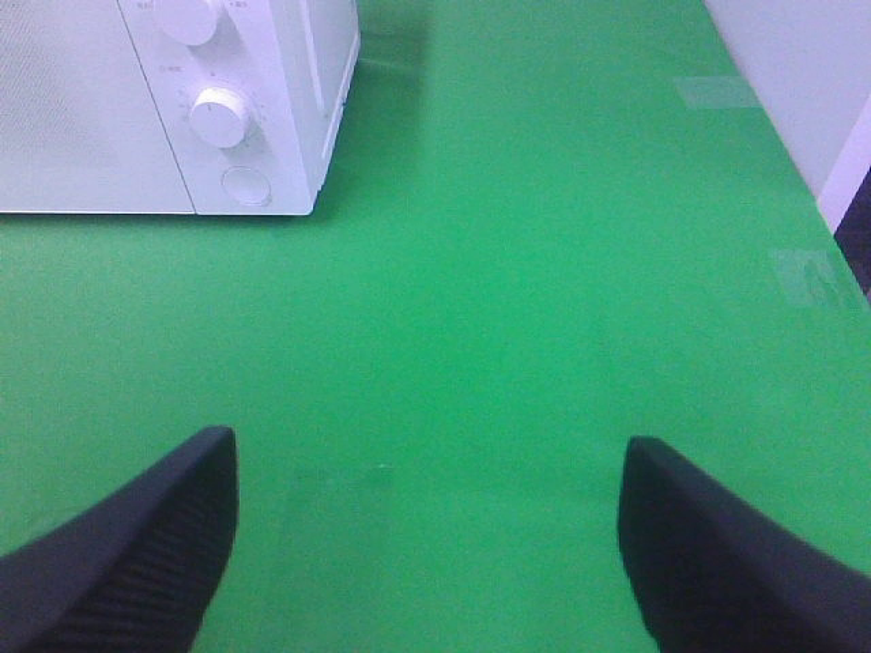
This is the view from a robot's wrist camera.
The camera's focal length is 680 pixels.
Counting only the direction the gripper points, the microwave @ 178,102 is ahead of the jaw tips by 37.0 cm.
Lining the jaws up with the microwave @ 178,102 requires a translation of 16.1 cm to the left and 3.3 cm up.
